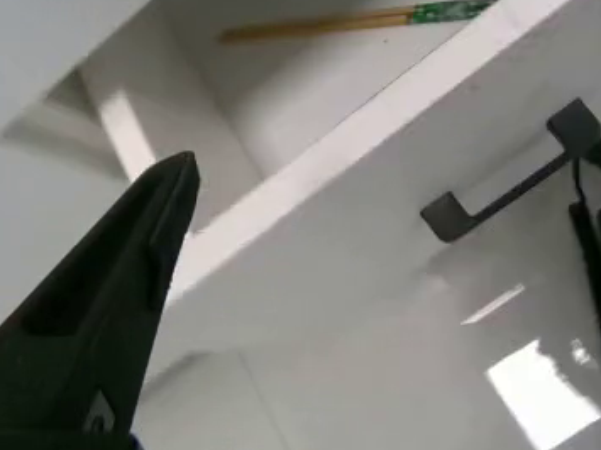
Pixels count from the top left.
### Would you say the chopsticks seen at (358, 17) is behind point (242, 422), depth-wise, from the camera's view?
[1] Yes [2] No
[2]

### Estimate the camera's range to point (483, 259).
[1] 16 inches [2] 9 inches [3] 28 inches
[3]

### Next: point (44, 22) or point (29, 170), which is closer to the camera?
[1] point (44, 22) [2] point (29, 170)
[1]

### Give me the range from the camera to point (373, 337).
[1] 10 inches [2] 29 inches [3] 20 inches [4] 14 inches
[2]

